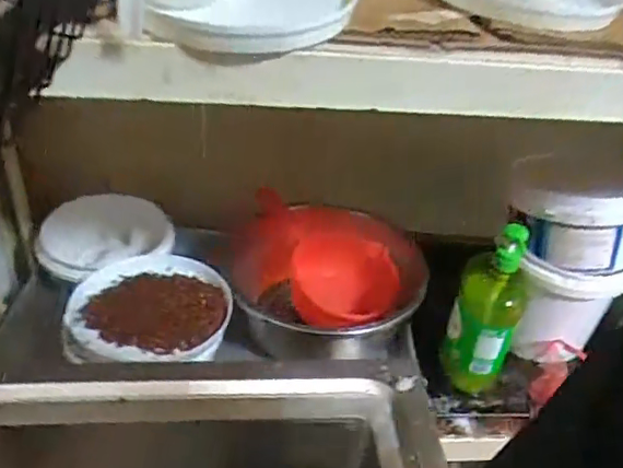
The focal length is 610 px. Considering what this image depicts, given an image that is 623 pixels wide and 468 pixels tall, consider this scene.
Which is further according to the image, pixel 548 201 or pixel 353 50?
pixel 548 201

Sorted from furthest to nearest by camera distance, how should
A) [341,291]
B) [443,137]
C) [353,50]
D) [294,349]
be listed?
[341,291] > [294,349] > [443,137] > [353,50]

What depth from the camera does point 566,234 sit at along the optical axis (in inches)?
33.87

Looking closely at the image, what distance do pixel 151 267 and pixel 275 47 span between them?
0.52m

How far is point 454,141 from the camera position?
2.328ft

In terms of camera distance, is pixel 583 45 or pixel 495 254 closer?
pixel 583 45

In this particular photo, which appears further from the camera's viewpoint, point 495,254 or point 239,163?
point 495,254

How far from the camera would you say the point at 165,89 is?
51.6 centimetres

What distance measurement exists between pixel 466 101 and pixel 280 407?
1.289 ft

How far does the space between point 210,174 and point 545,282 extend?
1.657 feet

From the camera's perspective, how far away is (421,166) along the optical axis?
2.463ft

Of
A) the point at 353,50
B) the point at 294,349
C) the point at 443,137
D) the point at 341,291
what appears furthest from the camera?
the point at 341,291

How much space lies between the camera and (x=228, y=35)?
0.47 meters

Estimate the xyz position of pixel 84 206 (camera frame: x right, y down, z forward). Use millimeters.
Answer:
(-385, -47, 1040)

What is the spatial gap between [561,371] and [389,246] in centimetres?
32.6

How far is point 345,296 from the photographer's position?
107.6 centimetres

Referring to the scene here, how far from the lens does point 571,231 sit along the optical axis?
2.806 feet

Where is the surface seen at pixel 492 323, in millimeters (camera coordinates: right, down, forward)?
(255, 126, 865)

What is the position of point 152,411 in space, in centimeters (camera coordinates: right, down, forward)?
(-17.6, 19.7, 68.0)

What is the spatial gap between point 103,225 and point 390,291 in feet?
1.69

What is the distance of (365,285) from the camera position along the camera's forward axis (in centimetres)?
107.2

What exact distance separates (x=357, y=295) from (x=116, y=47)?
26.88 inches

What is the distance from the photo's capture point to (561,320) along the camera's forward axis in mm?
968
